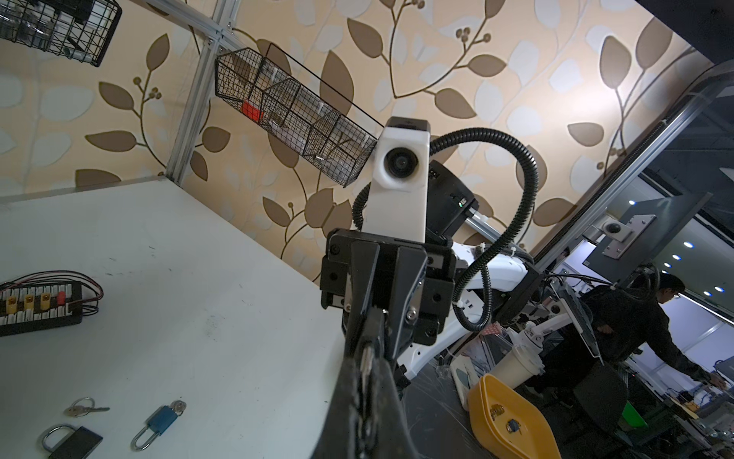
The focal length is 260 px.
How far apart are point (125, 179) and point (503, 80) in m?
0.999

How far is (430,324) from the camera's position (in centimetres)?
18.8

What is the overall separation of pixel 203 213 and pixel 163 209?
93 millimetres

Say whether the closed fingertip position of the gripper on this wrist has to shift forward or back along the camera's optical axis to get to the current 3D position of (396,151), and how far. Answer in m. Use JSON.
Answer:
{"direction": "forward", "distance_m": 0.062}

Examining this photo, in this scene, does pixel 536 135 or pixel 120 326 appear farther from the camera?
pixel 536 135

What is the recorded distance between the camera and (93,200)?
0.562 m

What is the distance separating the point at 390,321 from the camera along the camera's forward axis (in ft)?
0.425

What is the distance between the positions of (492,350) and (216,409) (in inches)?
42.05

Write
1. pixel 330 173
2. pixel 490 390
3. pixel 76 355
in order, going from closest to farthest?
pixel 76 355, pixel 330 173, pixel 490 390

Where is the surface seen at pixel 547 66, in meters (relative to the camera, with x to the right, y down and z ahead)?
(0.417, -0.351, 0.588)

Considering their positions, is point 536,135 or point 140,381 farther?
point 536,135

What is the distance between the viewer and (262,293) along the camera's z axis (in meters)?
0.633

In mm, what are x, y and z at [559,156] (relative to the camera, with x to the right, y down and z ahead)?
(481, -170, 636)

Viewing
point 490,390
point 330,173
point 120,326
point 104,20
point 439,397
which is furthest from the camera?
point 490,390

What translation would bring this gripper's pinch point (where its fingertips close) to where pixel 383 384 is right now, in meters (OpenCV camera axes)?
(0.006, -0.007, -0.017)

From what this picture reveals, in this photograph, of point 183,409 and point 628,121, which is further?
point 628,121

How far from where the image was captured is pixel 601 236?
0.686 metres

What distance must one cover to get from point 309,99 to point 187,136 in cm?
40.0

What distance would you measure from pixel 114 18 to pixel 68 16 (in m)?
0.043

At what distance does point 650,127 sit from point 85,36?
1048 mm

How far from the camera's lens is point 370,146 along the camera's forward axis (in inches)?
25.91

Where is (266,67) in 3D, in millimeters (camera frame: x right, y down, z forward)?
(-261, -396, 669)

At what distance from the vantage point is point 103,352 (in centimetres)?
37.6

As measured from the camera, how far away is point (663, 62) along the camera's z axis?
21.75 inches

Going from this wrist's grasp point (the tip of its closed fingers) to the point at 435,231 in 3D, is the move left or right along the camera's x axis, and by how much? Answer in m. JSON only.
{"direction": "right", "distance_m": 0.071}

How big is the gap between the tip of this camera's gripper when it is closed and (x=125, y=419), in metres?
0.441

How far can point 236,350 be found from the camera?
1.597 feet
